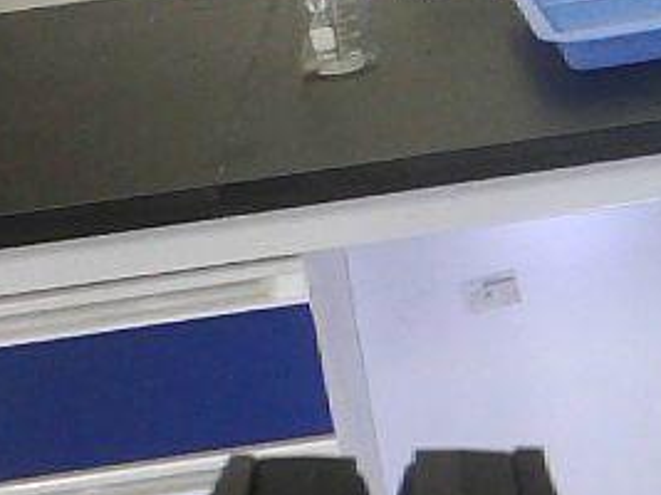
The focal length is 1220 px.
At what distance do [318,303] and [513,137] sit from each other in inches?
7.22

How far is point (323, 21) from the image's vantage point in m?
0.96

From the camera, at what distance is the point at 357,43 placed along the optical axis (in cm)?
98.2

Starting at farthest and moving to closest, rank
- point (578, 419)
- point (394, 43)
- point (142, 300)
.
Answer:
point (578, 419)
point (394, 43)
point (142, 300)

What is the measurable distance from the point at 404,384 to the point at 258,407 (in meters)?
0.42

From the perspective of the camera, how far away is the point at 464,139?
79.5 centimetres

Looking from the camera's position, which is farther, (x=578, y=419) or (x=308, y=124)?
(x=578, y=419)

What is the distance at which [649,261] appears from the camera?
1.21 meters

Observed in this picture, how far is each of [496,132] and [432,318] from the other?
0.47 meters

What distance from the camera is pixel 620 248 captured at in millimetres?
1204

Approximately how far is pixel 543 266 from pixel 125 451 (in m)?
0.50

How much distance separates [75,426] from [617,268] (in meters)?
0.58

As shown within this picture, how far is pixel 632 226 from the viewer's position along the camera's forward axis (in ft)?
3.92

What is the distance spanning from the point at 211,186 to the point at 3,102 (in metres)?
0.36

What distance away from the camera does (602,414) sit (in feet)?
4.18

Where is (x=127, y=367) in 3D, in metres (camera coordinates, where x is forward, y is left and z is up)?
(0.868, 0.145, -0.085)

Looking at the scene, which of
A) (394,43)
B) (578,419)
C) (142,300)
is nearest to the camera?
(142,300)

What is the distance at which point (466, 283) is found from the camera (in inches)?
48.16

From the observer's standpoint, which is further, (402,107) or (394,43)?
(394,43)

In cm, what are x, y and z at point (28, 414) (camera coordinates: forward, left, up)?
(88.5, 21.7, -12.0)

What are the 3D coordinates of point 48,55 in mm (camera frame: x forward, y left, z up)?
(1227, 283, 191)

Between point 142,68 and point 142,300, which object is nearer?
point 142,300

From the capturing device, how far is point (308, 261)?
84.5 cm
